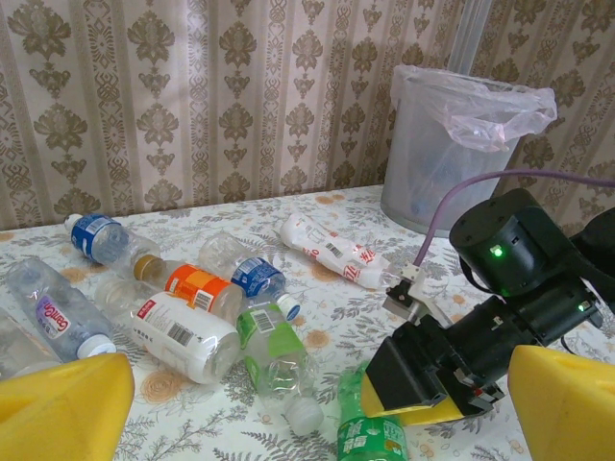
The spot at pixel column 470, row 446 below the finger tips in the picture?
yes
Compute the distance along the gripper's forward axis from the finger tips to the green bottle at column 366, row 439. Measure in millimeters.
141
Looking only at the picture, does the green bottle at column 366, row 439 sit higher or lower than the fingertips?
lower
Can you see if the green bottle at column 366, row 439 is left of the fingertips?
no
